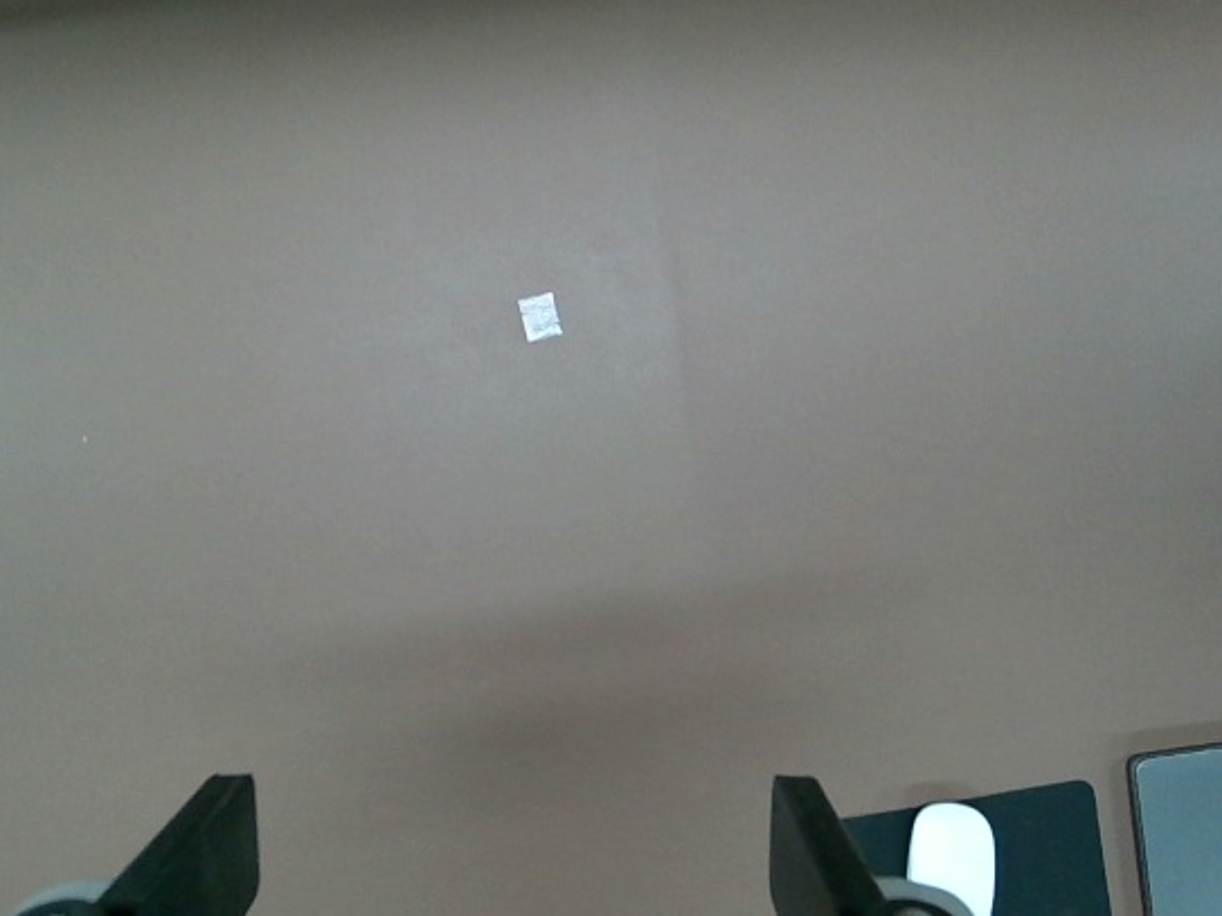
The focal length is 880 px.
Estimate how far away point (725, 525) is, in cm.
60.5
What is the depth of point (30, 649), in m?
0.610
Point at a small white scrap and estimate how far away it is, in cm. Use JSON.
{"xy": [541, 316], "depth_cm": 59.9}
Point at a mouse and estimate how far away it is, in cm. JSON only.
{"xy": [948, 863], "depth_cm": 60.3}
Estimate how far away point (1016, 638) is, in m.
0.608
